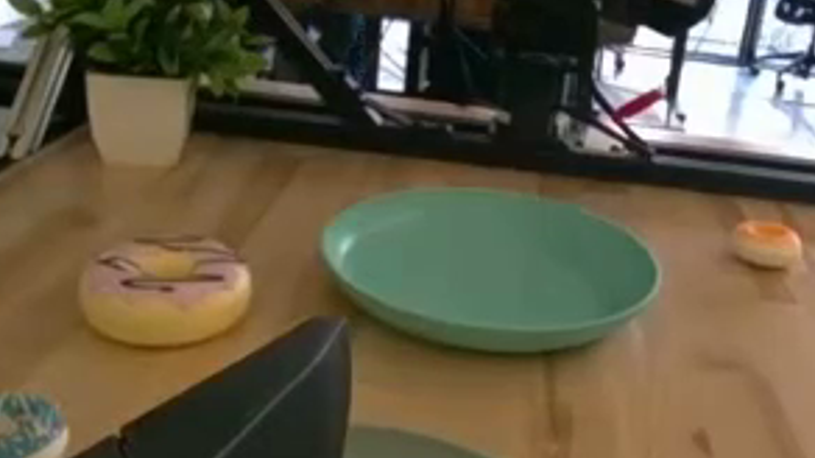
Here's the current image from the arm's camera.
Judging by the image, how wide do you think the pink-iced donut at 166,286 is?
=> 7.8 cm
